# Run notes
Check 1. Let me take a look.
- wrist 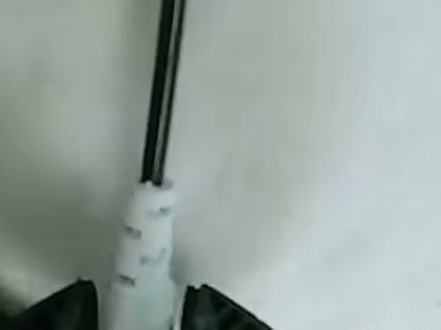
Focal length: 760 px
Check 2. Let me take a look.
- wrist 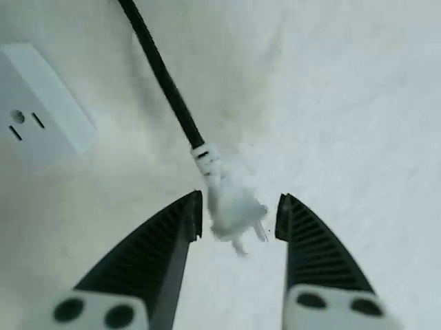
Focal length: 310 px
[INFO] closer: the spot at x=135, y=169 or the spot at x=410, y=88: spot at x=410, y=88
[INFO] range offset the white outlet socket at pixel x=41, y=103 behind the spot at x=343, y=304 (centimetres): 5
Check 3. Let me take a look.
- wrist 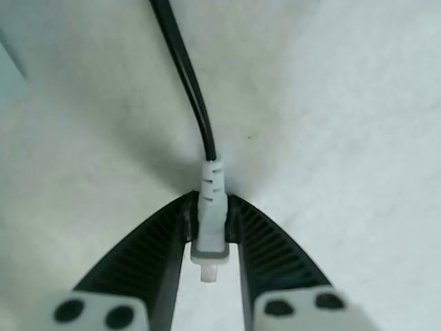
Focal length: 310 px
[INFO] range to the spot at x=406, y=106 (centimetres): 9
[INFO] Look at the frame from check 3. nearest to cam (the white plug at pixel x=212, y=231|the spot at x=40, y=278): white plug at pixel x=212, y=231
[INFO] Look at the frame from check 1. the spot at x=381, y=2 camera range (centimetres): 11
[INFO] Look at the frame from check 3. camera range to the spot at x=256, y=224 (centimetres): 11
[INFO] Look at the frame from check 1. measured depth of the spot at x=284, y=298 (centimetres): 13
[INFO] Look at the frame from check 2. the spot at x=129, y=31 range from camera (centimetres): 13
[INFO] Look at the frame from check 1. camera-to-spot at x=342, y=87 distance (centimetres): 11
